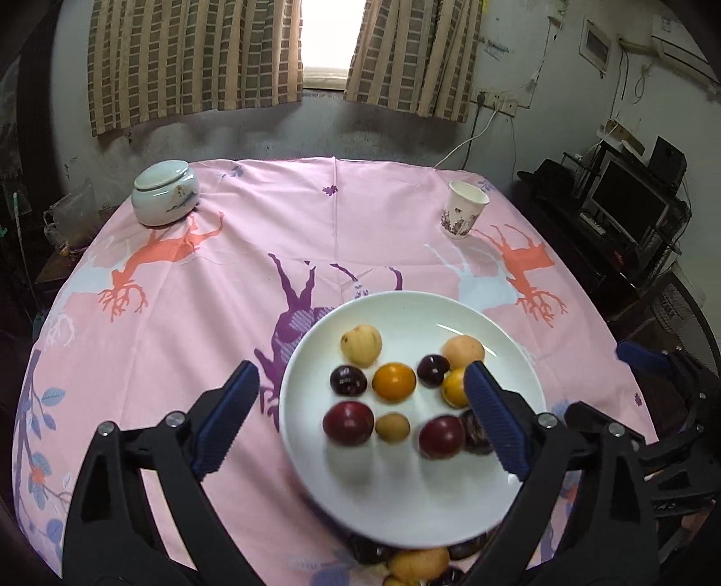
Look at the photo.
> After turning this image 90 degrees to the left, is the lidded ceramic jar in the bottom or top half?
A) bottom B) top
A) bottom
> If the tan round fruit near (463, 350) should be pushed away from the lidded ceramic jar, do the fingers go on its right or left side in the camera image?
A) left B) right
A) left
